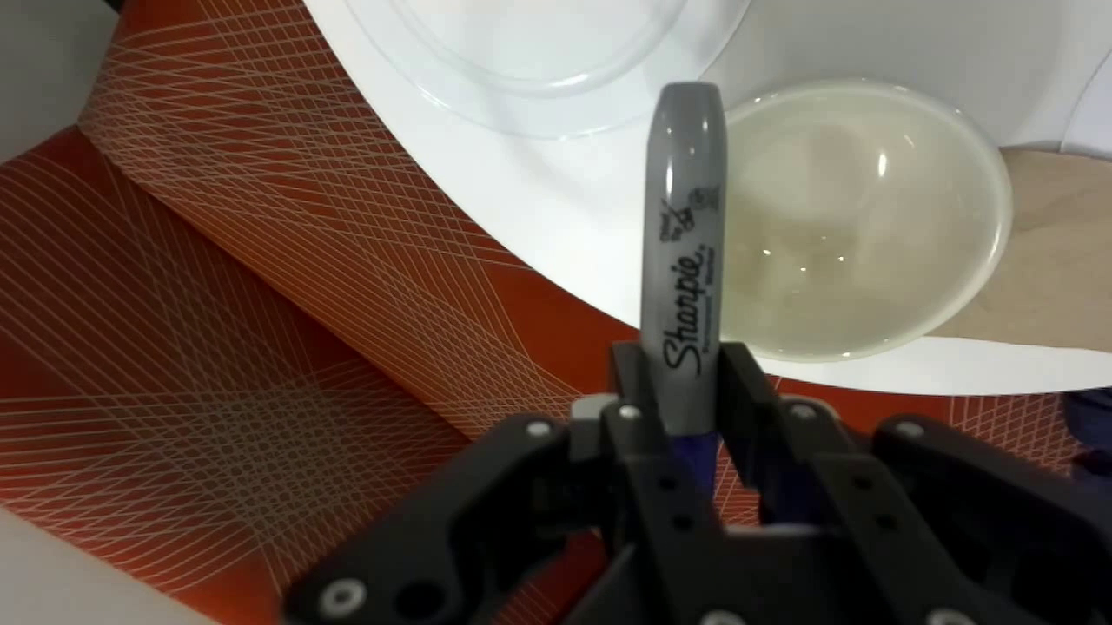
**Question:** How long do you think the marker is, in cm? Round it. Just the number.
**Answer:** 9

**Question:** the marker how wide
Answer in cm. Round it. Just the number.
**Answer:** 2

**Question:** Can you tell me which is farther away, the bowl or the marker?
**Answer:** bowl

